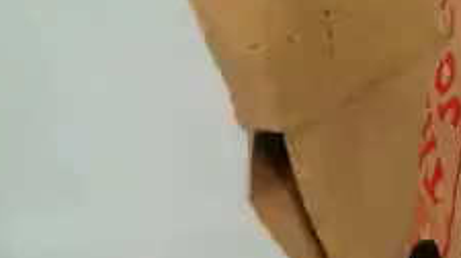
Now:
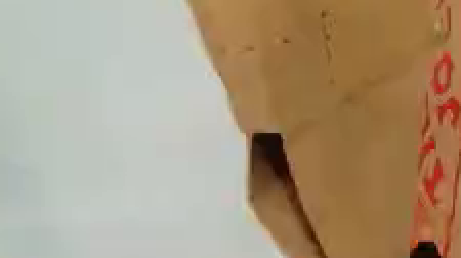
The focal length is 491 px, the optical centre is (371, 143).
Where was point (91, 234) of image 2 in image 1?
out of view
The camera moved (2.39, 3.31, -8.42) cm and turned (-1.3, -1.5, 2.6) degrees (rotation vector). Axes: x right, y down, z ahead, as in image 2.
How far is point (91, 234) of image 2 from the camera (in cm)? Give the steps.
Match in image 1: out of view, so can't triangulate
Depth by eye ≈ 99.0 cm
